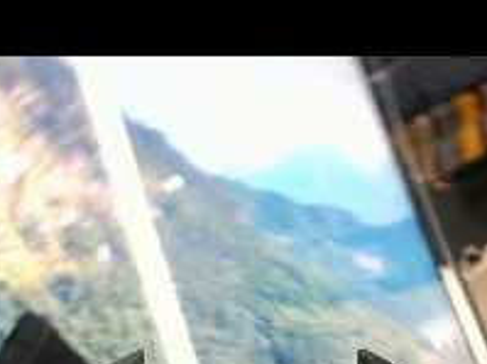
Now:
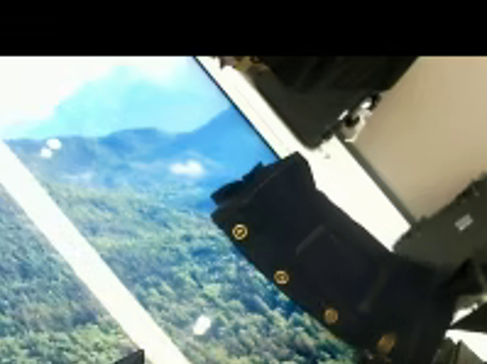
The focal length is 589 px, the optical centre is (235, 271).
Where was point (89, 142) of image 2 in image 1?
[295, 208]
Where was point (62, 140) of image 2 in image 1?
[273, 195]
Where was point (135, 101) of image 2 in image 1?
[344, 178]
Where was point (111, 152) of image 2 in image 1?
[313, 224]
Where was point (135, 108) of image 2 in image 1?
[343, 186]
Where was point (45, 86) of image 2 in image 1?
[270, 134]
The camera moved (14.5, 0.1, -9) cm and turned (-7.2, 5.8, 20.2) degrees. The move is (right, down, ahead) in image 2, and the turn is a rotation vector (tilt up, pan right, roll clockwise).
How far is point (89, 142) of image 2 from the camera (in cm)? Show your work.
Same point in image 1: (295, 208)
Lens distortion: small
With the camera's turn undone = (295, 208) rotated by (7.2, -5.8, -20.2) degrees = (198, 127)
Parallax in x = 198 − 89 = 109 px
Pixels from centre = 198 − 235 = -37 px
Depth = (focal length × move right − pixels from centre × move ahead) / parallax = (589 × 14.5 − (-37) × (-9)) / 109 = (8540.5 − 333) / 109 = 8207.5 / 109 = 75.3 cm
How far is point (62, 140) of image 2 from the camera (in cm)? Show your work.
Same point in image 1: (273, 195)
Lens distortion: small
With the camera's turn undone = (273, 195) rotated by (7.2, -5.8, -20.2) degrees = (172, 121)
Parallax in x = 172 − 62 = 110 px
Pixels from centre = 172 − 235 = -63 px
Depth = (focal length × move right − pixels from centre × move ahead) / parallax = (589 × 14.5 − (-63) × (-9)) / 110 = (8540.5 − 567) / 110 = 7973.5 / 110 = 72.5 cm
